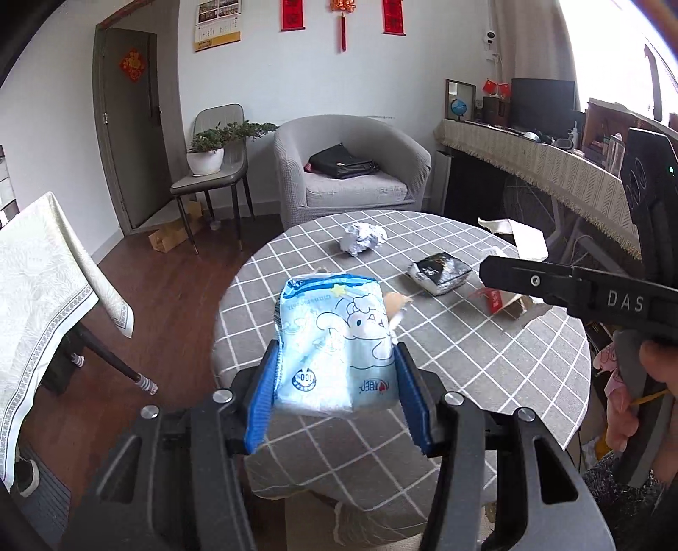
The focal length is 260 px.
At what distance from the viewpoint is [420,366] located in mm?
221

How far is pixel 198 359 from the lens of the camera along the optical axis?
2.686ft

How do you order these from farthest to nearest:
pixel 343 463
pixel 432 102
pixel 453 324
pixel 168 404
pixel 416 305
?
pixel 432 102, pixel 168 404, pixel 416 305, pixel 453 324, pixel 343 463

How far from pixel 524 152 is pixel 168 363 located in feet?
5.377

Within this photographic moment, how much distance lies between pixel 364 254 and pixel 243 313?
0.186 meters

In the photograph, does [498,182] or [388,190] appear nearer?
[388,190]

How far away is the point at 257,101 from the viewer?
1289 mm

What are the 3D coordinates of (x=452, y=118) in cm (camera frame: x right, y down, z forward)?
(77.2, -108.8, 136.8)

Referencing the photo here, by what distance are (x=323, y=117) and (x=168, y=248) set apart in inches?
50.33

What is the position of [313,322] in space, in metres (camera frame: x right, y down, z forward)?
(-0.011, 0.020, 0.123)

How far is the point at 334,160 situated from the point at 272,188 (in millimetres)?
550

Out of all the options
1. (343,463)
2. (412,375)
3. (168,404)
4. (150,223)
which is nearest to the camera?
(412,375)

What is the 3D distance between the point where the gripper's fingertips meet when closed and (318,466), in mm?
101

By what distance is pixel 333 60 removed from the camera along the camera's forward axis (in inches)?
45.98

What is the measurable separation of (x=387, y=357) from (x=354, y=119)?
159.6 centimetres

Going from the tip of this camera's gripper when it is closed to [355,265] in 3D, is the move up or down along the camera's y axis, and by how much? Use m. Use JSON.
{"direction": "up", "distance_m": 0.055}

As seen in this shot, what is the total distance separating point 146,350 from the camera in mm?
828

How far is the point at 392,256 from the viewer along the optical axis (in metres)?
0.367

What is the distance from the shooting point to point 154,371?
0.754 m

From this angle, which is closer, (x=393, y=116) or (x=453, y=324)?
(x=453, y=324)

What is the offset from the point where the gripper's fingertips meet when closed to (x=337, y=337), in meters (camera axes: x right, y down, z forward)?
(0.001, -0.009, -0.011)

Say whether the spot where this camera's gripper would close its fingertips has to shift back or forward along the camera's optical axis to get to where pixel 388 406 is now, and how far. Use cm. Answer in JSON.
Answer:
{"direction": "back", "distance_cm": 2.9}

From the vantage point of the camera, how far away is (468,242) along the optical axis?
1.321 ft

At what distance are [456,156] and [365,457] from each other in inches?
64.14

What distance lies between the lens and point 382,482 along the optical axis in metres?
0.140

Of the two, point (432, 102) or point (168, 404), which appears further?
point (432, 102)

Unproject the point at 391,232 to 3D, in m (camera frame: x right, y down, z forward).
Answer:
(0.092, -0.081, 0.425)
